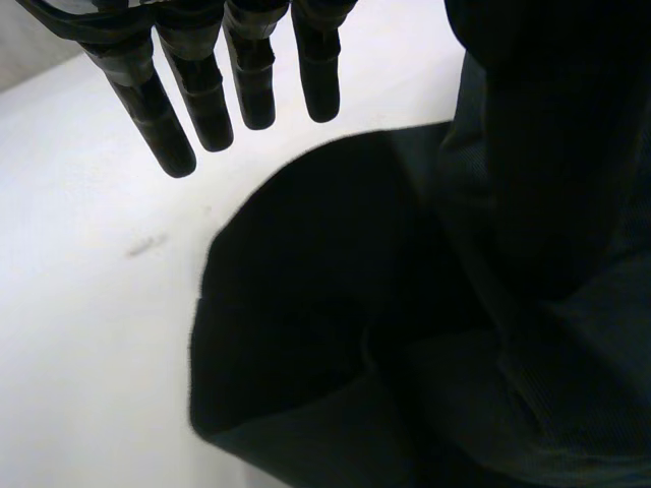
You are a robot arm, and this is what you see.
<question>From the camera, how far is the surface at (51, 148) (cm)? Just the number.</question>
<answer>41.0</answer>
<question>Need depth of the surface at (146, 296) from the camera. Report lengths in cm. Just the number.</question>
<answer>22.6</answer>
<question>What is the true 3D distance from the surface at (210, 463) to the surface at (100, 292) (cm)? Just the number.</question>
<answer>13.4</answer>
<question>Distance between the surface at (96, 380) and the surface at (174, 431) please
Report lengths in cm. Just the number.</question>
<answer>5.9</answer>
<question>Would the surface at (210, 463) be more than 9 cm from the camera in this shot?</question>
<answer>Yes</answer>
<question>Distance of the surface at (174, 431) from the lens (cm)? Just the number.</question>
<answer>17.2</answer>
